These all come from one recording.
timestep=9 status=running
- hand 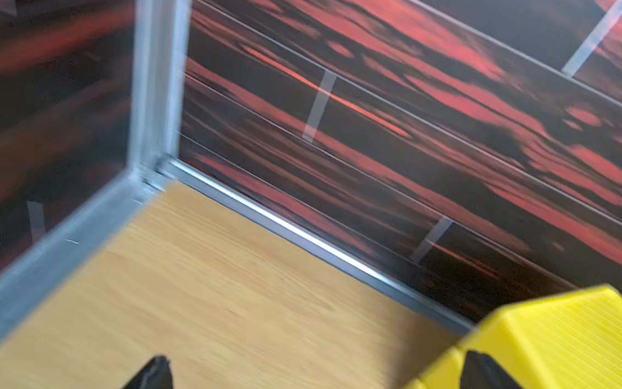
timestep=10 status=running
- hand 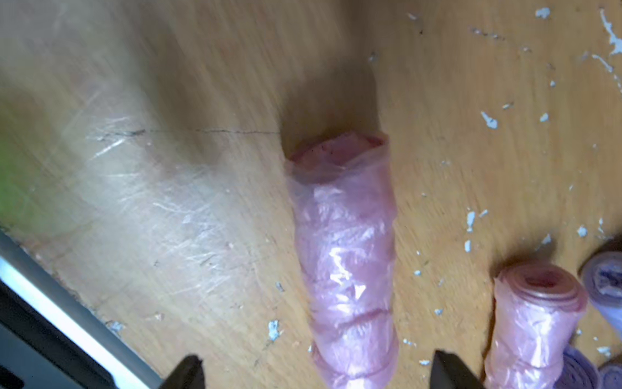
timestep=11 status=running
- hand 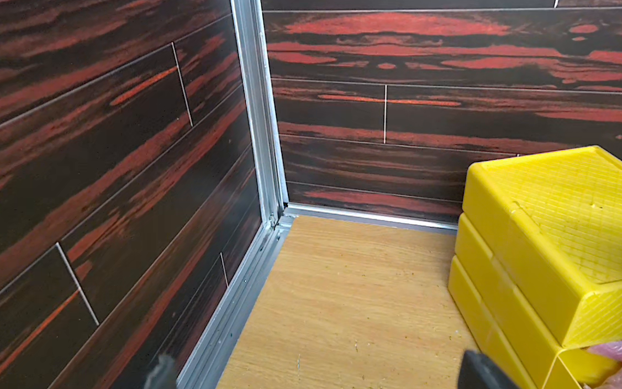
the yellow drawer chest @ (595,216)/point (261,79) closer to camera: The yellow drawer chest @ (595,216).
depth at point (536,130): 0.579 m.
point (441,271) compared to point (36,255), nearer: Point (36,255).
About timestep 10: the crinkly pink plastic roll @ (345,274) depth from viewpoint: 0.139 m.
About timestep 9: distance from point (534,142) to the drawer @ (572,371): 0.204 m.
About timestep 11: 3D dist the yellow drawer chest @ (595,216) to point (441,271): 0.280 m.
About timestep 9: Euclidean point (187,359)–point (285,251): 0.199 m.
